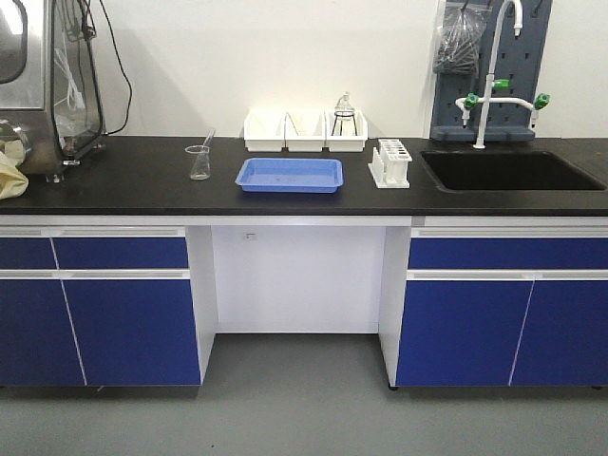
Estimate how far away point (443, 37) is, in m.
1.77
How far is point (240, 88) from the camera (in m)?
1.91
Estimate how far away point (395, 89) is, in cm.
190.4
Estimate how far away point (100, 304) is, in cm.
150.3
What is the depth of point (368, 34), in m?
1.83
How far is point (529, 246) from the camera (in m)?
1.40
